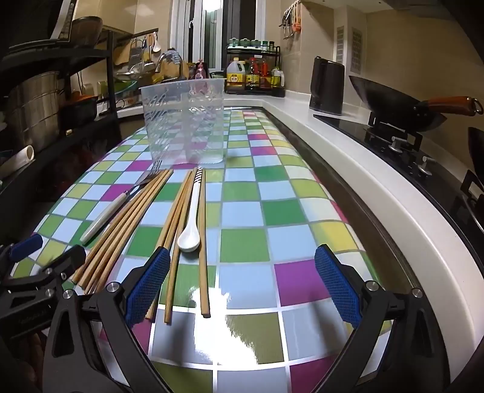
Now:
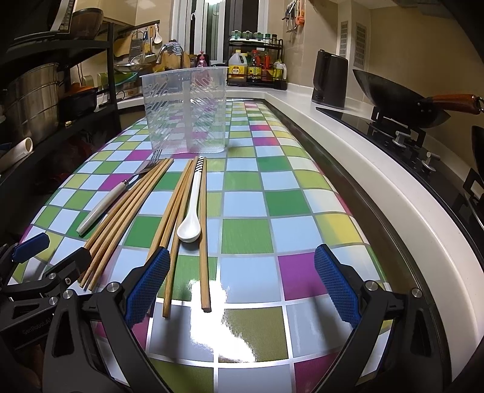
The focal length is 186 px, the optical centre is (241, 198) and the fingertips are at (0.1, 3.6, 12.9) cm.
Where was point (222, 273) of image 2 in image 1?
[221, 281]
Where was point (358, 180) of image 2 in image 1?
[354, 187]
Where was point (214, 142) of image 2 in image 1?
[213, 152]
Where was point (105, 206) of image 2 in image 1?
[107, 216]
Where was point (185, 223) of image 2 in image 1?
[185, 233]
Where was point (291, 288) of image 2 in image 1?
[287, 295]
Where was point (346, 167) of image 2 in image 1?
[342, 175]
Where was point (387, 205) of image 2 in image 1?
[383, 213]
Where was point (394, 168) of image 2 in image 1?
[390, 175]
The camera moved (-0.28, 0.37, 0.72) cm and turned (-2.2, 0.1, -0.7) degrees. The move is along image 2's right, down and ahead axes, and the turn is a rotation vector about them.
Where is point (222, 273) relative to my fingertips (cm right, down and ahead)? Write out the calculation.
In image 1: (221, 281)
Lens distortion: small
Without the rotation = (221, 281) rotated by (2.2, -0.1, 0.7) degrees = (220, 272)
Shift in x = 220 - 222 = -2 px, too small to triangulate
Estimated depth ~ 14.5 cm
Right of the camera ~ -1.6 cm
Down from the camera ~ 6.3 cm
From the fingertips = (right, down, depth) - fingertips = (-1.6, 6.3, 14.5) - (0.1, 3.6, 12.9) = (-1.7, 2.7, 1.6) cm
Between the fingers? no
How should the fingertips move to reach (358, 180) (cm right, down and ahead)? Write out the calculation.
In image 1: (354, 187)
Lens distortion: too large to triangulate
Estimated depth ~ 23.0 cm
Right of the camera ~ 17.0 cm
Down from the camera ~ -2.6 cm
From the fingertips = (right, down, depth) - fingertips = (17.0, -2.6, 23.0) - (0.1, 3.6, 12.9) = (16.9, -6.2, 10.1) cm
Between the fingers? no
